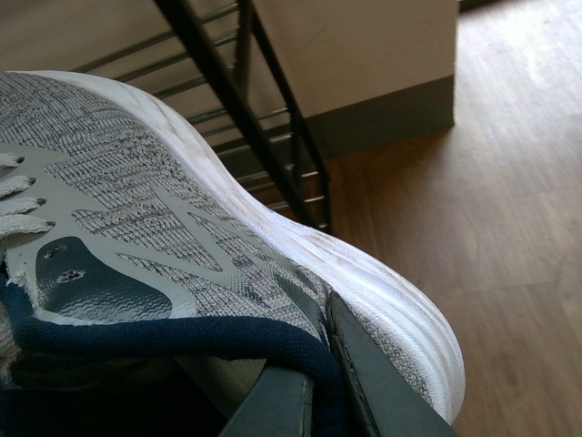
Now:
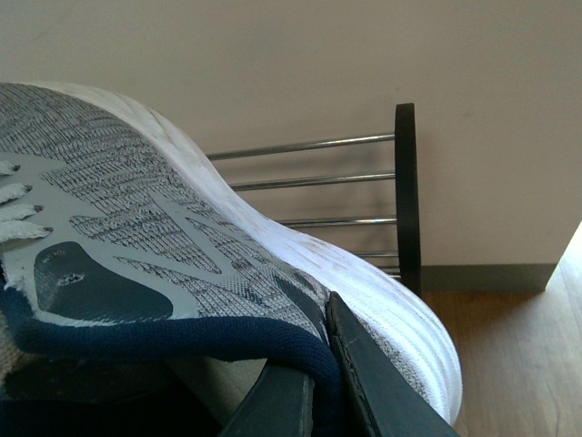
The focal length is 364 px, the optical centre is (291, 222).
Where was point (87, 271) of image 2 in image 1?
on the gripper
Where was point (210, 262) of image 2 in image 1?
moved
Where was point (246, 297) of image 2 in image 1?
moved
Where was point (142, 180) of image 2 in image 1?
moved
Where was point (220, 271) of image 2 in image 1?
moved
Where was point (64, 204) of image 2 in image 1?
moved
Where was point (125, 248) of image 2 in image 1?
moved
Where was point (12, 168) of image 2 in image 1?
moved
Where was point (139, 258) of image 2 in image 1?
moved
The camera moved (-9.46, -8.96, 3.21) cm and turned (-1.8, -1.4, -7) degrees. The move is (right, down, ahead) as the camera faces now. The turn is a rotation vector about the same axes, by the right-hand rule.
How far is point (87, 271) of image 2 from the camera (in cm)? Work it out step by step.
Same point in image 1: it moves with the camera, so can't triangulate
Depth ≈ 7.7 cm
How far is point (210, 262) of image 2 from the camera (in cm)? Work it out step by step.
Same point in image 1: it moved, so can't triangulate
Depth ≈ 8.6 cm
